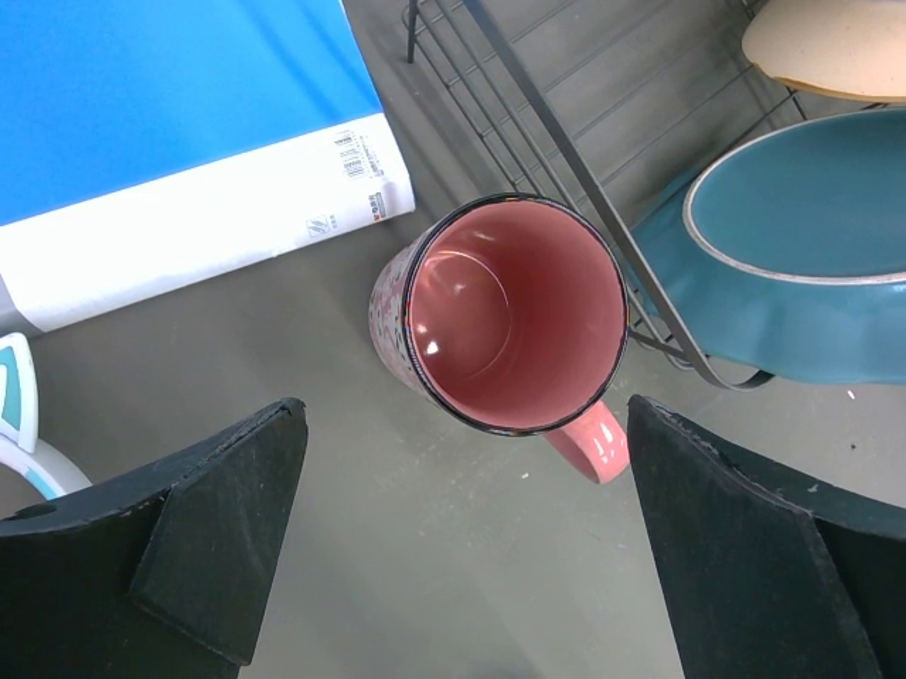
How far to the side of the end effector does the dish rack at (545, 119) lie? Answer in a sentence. In the left-right direction, the dish rack is displaced from the claw by 3.1 cm right.
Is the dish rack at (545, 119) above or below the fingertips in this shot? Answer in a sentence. The dish rack at (545, 119) appears above the fingertips in the shot.
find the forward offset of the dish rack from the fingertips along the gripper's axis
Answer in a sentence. The dish rack lies ahead of the gripper tips, along the gripper axis, by 12.1 cm.
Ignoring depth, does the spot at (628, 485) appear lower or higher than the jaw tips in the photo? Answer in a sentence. In the photo, the spot at (628, 485) appears lower than the jaw tips.
